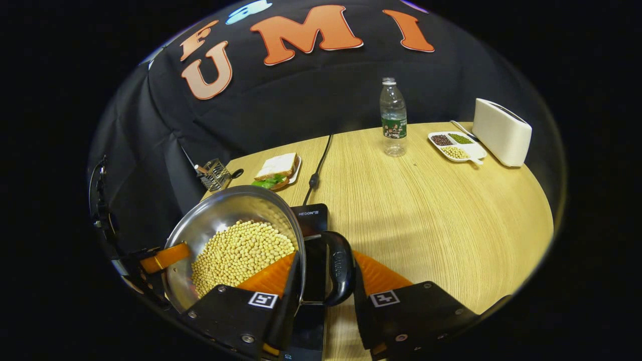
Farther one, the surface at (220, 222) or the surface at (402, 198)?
The surface at (402, 198).
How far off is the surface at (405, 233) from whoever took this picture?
About 9 inches.
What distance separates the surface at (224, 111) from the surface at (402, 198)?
About 29 inches.
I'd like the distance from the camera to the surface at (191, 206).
About 25 inches.
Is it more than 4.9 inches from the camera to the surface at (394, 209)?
Yes.
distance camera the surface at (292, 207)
About 10 inches.
